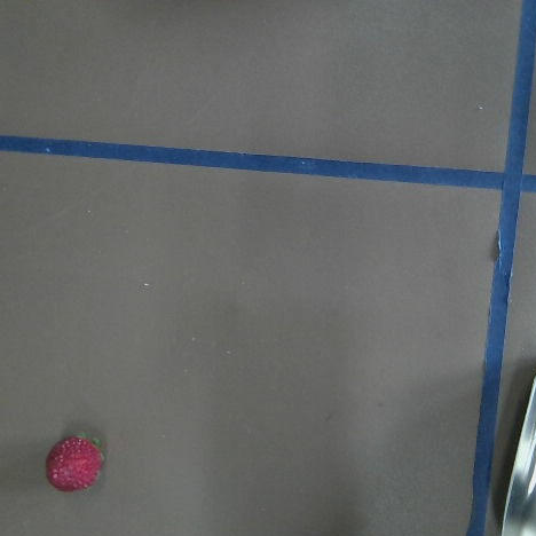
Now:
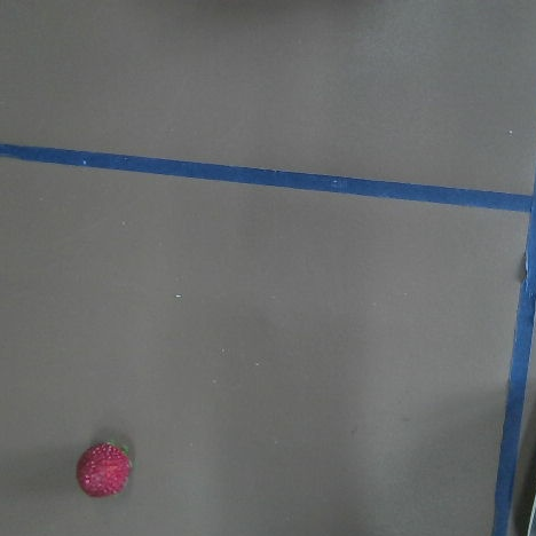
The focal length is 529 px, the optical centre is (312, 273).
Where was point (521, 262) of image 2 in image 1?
[494, 241]
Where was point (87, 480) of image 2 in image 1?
[55, 474]
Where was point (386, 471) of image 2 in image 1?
[361, 457]
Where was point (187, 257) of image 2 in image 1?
[154, 244]
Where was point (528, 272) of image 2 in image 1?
[501, 250]
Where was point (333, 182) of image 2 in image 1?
[301, 164]
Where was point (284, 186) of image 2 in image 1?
[251, 169]
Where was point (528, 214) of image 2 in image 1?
[500, 192]
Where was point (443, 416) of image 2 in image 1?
[418, 400]
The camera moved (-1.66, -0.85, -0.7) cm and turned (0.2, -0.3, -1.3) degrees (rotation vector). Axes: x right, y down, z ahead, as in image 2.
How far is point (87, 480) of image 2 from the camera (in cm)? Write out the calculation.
Match in image 1: (55, 474)
Lens distortion: small
With the camera's turn undone = (55, 474) rotated by (-0.2, 0.3, 1.3) degrees = (54, 470)
Parallax in x = 54 - 87 = -33 px
Pixels from centre = 54 - 312 = -258 px
Depth = (focal length * move right - pixels from centre * move ahead) / parallax = (529 * (-1.66) - (-258) * (-0.7)) / (-33) = (-878.14 - 180.6) / (-33) = -1058.74 / (-33) = 32.1 cm
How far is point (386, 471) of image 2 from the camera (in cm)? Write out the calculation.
Match in image 1: (361, 457)
Lens distortion: small
With the camera's turn undone = (361, 457) rotated by (-0.2, 0.3, 1.3) degrees = (360, 460)
Parallax in x = 360 - 386 = -26 px
Pixels from centre = 360 - 312 = 48 px
Depth = (focal length * move right - pixels from centre * move ahead) / parallax = (529 * (-1.66) - 48 * (-0.7)) / (-26) = (-878.14 - (-33.6)) / (-26) = -844.54 / (-26) = 32.5 cm
